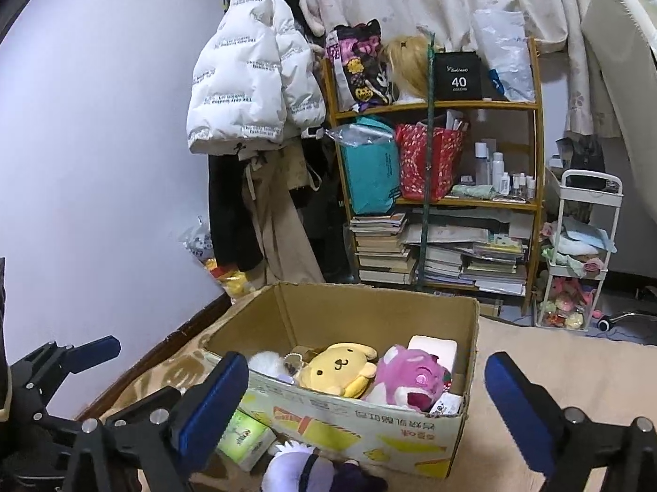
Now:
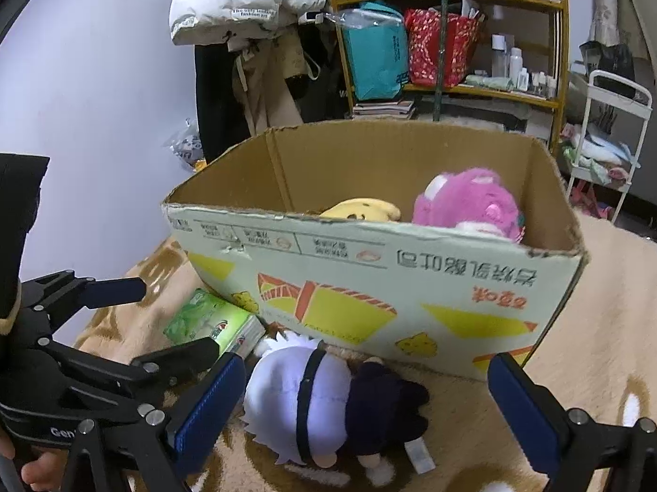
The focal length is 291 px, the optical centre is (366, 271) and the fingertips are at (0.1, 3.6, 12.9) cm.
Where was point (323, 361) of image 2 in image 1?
[316, 462]
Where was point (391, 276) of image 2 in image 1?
[354, 421]
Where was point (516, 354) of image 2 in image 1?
[440, 462]
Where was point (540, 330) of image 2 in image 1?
[451, 450]
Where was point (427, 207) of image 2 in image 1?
[383, 370]
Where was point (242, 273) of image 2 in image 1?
[261, 403]
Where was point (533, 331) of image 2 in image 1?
[446, 451]
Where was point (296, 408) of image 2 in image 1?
[297, 490]
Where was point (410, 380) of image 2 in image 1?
[375, 475]
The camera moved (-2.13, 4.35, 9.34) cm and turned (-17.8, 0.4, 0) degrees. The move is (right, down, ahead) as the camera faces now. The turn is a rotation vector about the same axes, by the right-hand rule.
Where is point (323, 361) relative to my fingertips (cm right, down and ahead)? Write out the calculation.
In image 1: (316, 462)
Lens distortion: too large to triangulate
Estimated depth ≈ 15.5 cm
Right of the camera ≈ -2.4 cm
Down from the camera ≈ 5.0 cm
Offset = (right, down, depth) - fingertips = (-2.4, 5.0, 15.5) - (0.1, 3.6, 12.9) = (-2.5, 1.4, 2.6) cm
If I closed now, would that point be between the fingertips? no
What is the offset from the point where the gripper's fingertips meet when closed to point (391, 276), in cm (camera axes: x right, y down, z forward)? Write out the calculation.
In image 1: (354, 421)
Lens distortion: too large to triangulate
Estimated depth ≈ 12.5 cm
Right of the camera = (x - centre x) × depth / focal length = (391 - 366) × 12.5 / 291 = 1.1 cm
Down from the camera = (y - centre y) × depth / focal length = (276 - 271) × 12.5 / 291 = 0.2 cm
Offset = (right, down, depth) - fingertips = (1.1, 0.2, 12.5) - (0.1, 3.6, 12.9) = (1.0, -3.4, -0.4) cm
If I closed now, would that point be between the fingertips? no
